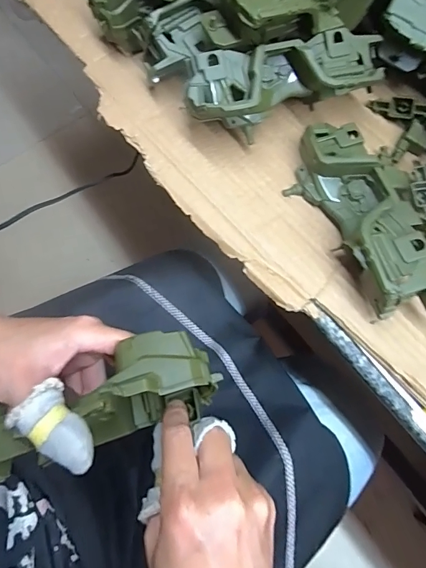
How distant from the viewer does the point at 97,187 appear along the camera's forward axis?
3.372 ft

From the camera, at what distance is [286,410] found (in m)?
0.44

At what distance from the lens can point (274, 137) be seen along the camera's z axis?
355 millimetres

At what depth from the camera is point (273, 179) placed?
346 millimetres

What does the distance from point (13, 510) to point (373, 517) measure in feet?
3.09

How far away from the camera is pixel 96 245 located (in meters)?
1.09

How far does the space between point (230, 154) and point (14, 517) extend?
0.32 meters

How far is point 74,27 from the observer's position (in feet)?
1.22

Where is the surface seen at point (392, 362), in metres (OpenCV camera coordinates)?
(0.137, 0.054, 0.313)

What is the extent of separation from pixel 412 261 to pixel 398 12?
0.671 ft

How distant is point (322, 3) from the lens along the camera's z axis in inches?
11.61

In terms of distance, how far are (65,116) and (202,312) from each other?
3.517ft

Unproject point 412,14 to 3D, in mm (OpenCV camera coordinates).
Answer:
(165, -223, 272)

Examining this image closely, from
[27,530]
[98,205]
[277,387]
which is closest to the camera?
[27,530]

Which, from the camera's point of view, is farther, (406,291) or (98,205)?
(98,205)

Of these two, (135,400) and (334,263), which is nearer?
(135,400)

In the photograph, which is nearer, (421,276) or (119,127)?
(421,276)

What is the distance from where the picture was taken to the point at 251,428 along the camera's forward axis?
43.8cm

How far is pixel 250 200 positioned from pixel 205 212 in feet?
0.14

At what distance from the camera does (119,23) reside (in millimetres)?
323

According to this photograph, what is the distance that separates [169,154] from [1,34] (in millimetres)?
1468

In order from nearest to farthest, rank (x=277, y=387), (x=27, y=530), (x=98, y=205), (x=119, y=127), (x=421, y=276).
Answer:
1. (x=421, y=276)
2. (x=27, y=530)
3. (x=119, y=127)
4. (x=277, y=387)
5. (x=98, y=205)

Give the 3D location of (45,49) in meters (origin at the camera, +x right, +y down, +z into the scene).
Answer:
(-0.602, -0.838, 1.233)
